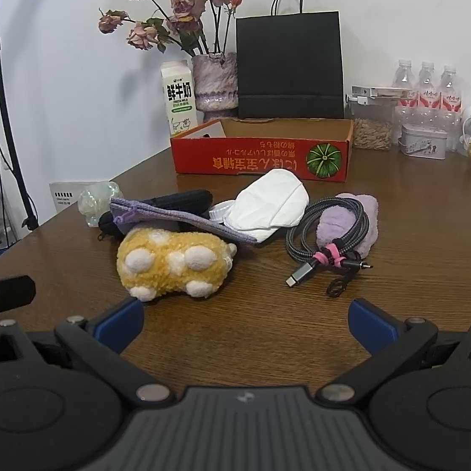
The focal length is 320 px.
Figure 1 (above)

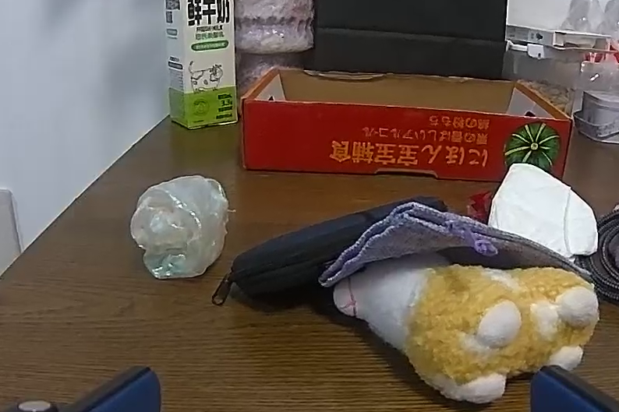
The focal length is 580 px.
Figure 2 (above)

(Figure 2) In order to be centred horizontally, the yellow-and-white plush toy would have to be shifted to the left.
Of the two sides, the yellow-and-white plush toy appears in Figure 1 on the left.
